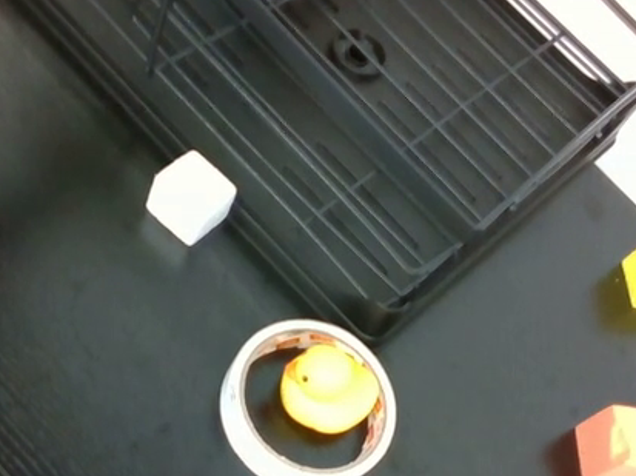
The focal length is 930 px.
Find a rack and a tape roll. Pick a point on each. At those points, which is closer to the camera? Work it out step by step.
Rack: at (353, 162), depth: about 56.6 cm
Tape roll: at (282, 472), depth: about 46.9 cm
Comparison: 46.9 < 56.6
Closer: tape roll
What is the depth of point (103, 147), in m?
0.532
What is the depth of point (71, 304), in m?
0.486
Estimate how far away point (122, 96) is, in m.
0.547
